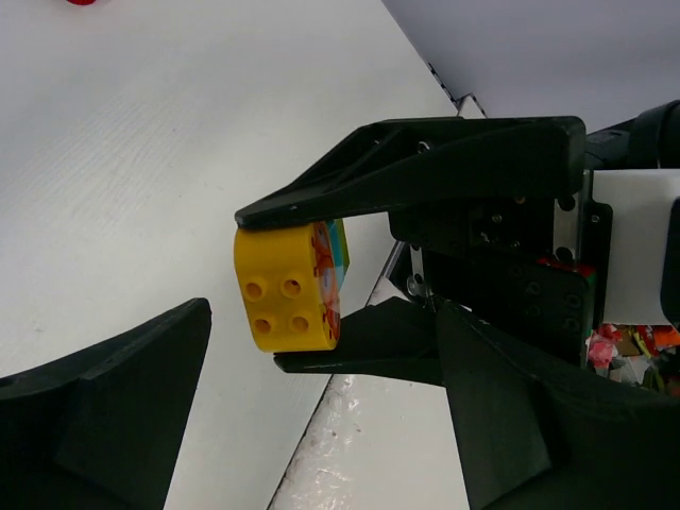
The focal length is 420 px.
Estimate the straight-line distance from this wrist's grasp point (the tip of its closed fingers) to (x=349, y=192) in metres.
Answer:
0.043

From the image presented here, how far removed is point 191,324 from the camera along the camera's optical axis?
0.132m

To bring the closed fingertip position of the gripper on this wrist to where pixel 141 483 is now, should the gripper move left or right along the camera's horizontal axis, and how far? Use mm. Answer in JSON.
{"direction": "left", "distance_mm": 41}

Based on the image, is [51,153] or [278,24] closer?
[51,153]

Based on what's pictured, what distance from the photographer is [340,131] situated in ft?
1.701

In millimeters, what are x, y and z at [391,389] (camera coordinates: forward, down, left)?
(521, 161, -70)

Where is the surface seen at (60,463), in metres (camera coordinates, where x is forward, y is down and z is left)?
(0.070, 0.035, 0.047)

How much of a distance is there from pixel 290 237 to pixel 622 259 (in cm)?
11.7

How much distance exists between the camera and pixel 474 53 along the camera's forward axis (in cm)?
65.2

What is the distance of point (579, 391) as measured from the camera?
7.0cm

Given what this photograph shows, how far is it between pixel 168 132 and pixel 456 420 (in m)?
0.363

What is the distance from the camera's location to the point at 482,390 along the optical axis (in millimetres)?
102

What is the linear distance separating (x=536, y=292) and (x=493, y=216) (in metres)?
0.037

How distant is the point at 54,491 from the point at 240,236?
10.8 centimetres

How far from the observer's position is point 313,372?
0.185 metres

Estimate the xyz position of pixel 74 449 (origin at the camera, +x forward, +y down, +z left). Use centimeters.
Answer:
(7.4, 3.4, 4.7)

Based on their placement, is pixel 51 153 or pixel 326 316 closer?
pixel 326 316

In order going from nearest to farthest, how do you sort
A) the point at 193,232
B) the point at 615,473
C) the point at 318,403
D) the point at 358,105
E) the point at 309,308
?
the point at 615,473, the point at 309,308, the point at 193,232, the point at 318,403, the point at 358,105

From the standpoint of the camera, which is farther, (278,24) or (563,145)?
(278,24)

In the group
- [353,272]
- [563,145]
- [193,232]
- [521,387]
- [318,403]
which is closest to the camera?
[521,387]

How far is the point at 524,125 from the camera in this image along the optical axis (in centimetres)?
12.3

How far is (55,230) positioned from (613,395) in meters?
0.369

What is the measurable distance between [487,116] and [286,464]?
25.43 inches

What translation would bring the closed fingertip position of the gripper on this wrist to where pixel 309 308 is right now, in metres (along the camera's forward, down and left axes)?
(0.017, 0.002, 0.005)

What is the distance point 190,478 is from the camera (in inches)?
14.30

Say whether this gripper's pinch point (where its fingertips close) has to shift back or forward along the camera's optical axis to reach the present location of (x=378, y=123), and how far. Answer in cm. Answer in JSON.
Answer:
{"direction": "forward", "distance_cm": 3.6}

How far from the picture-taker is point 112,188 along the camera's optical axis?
1.143 ft
